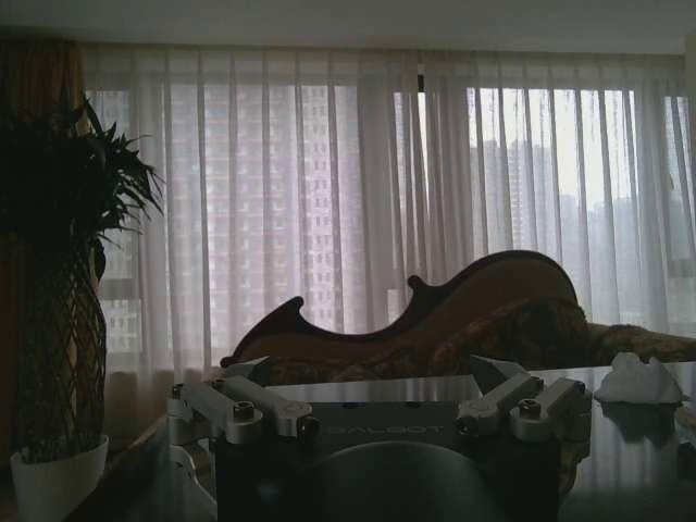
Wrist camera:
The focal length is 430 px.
Between the point at 101,325 and the point at 639,94, the lens is nearest to the point at 101,325.
Of the point at 161,395 and the point at 552,112, nearest the camera position is the point at 161,395.
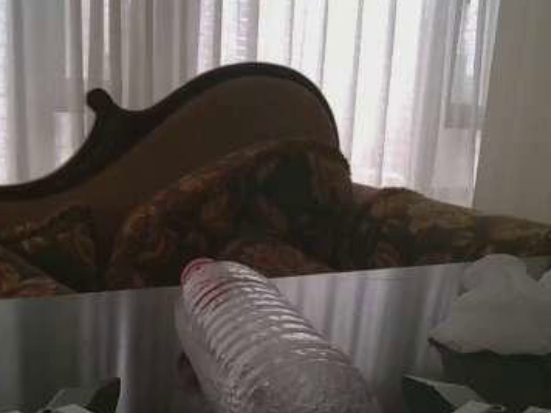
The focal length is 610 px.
Between the point at 42,234 and the point at 319,169, the lens is nearest to the point at 42,234.
Of the point at 474,280 and the point at 276,47, nearest the camera position is the point at 474,280.
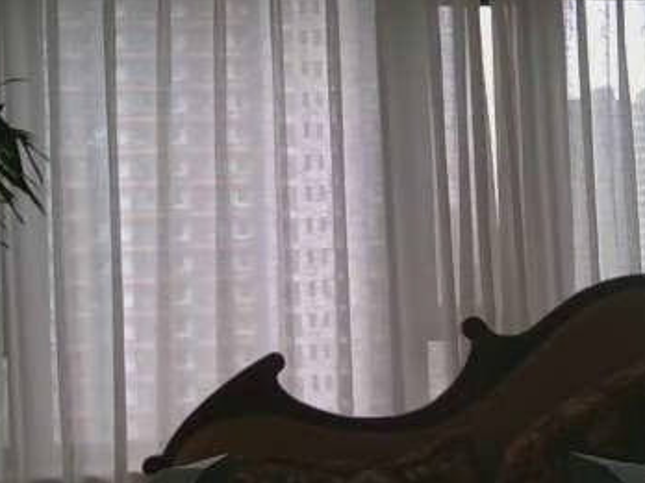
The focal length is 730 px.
Between the point at 6,350 and the point at 393,419, the lens is nearest to the point at 393,419.
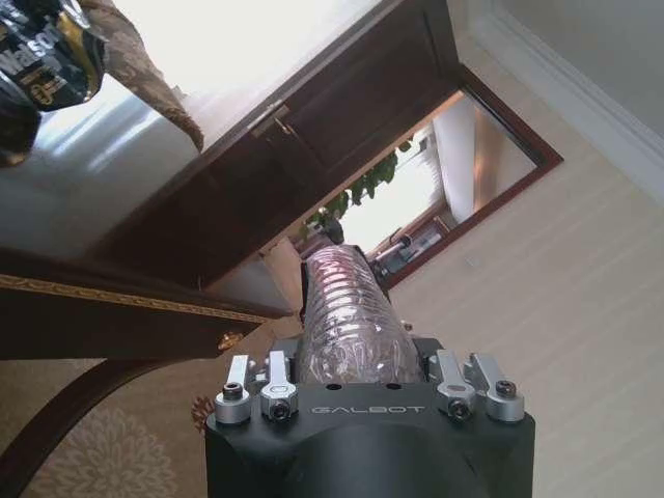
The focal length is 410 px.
Between the point at 485,16 and the point at 600,437, the lens is nearest to the point at 600,437.
